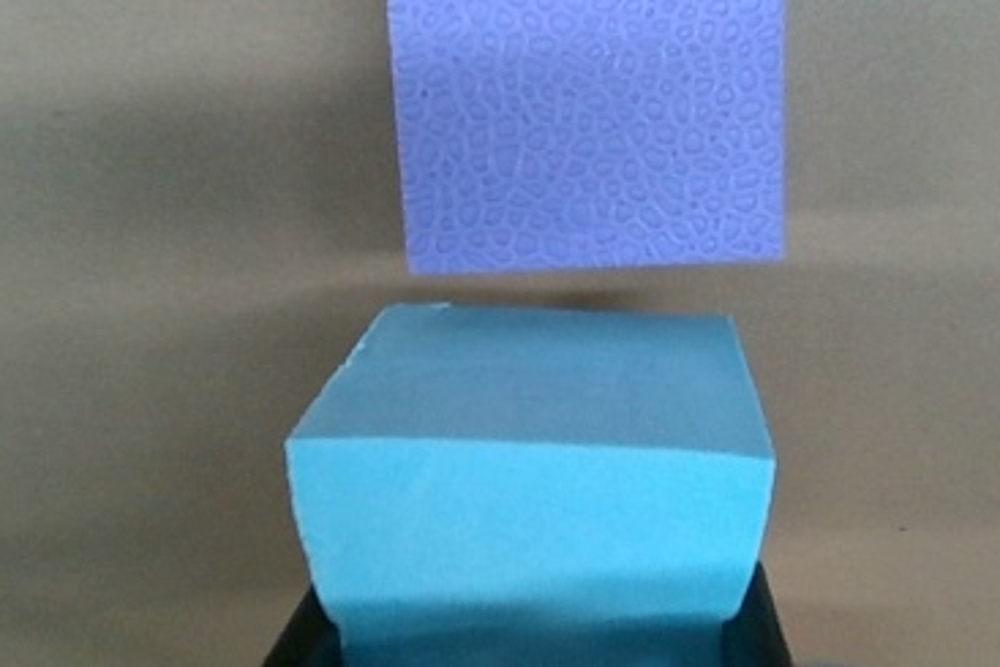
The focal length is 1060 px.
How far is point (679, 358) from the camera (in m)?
0.165
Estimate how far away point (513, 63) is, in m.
0.160
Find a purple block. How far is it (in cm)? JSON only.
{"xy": [584, 28], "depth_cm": 15.9}
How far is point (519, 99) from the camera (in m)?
0.161
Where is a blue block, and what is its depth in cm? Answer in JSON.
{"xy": [529, 488], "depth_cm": 13.5}
